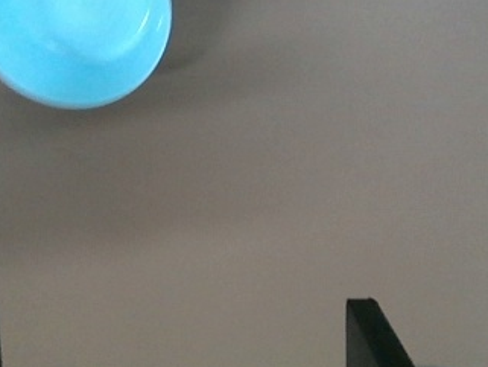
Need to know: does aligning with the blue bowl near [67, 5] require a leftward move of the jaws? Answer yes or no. Yes.
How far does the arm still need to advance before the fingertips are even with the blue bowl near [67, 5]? About 0.232 m.
